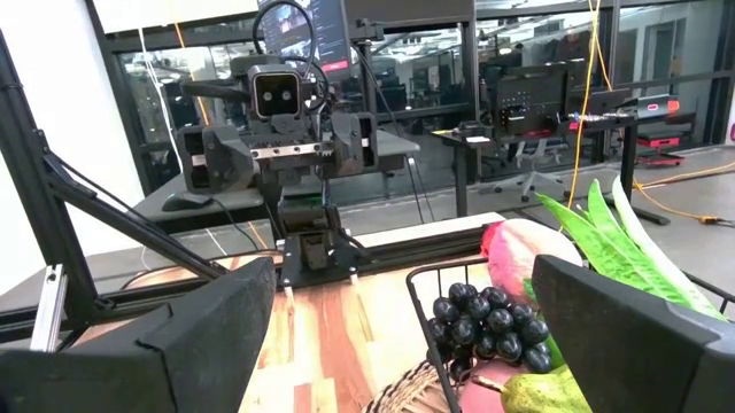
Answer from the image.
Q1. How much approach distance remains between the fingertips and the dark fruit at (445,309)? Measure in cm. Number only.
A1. 21.2

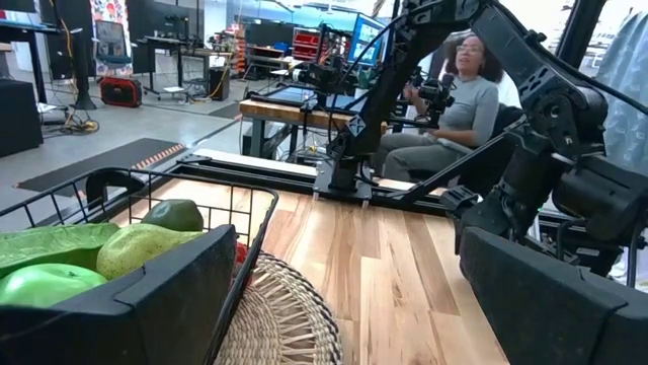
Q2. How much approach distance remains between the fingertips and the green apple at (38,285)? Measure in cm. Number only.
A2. 7.6

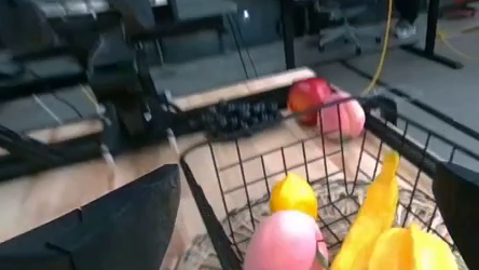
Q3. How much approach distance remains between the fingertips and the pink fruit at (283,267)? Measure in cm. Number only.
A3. 12.8

